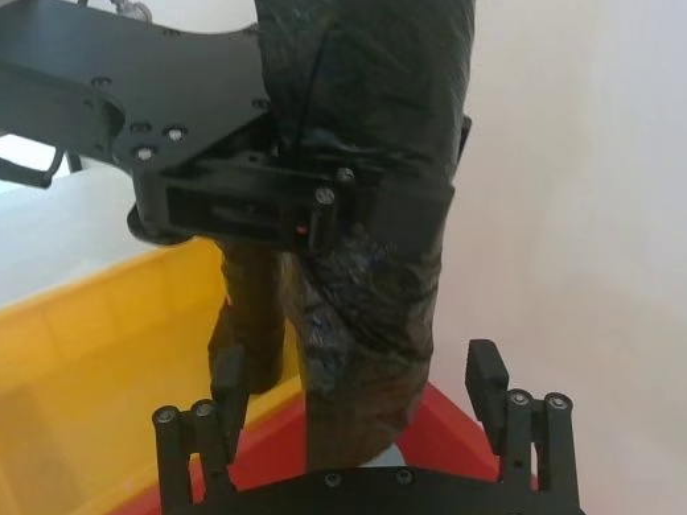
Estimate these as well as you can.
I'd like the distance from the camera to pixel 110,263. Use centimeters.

About 49.2 centimeters.

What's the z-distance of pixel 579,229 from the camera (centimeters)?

Close to 22.6 centimeters.

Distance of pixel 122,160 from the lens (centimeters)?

11.6 centimeters, roughly.

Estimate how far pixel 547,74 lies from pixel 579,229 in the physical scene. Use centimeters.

Close to 6.7 centimeters.

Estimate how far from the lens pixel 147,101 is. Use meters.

I'd say 0.132 meters.

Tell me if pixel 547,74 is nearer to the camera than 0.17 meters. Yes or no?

no

